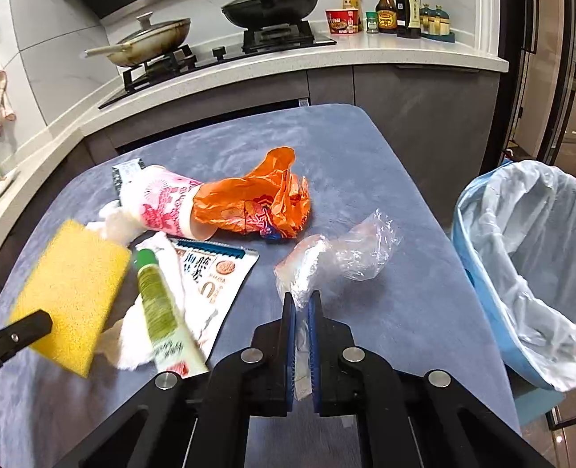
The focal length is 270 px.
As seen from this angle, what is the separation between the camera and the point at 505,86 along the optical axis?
59.8cm

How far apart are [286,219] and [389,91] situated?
639 millimetres

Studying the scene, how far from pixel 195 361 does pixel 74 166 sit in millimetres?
774

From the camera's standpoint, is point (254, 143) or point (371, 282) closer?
point (371, 282)

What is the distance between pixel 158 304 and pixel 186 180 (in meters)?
0.12

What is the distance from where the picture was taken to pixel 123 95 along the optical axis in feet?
2.22

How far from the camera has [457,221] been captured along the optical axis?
231mm

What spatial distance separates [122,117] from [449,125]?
98.2 centimetres

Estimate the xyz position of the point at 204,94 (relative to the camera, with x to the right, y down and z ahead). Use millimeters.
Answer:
(-219, -359, 629)

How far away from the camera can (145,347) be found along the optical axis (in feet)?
0.58

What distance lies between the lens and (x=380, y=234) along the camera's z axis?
140 mm

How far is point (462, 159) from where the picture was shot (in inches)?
32.06

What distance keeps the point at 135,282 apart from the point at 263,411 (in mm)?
221

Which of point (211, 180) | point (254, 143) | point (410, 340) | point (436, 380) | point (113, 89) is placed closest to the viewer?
point (436, 380)

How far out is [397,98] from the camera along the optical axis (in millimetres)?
662

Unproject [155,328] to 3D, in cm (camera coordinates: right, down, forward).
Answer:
(-9.8, 6.9, 17.8)

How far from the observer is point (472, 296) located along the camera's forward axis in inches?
6.78

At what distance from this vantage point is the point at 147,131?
0.68 m

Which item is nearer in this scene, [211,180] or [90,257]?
[90,257]

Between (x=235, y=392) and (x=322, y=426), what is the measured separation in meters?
0.11

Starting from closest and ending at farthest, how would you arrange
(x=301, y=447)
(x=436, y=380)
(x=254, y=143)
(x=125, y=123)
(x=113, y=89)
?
(x=436, y=380), (x=301, y=447), (x=254, y=143), (x=125, y=123), (x=113, y=89)

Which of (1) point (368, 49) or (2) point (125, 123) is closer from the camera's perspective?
(1) point (368, 49)

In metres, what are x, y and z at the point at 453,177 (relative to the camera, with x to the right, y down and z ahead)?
(0.606, -0.209, 0.872)
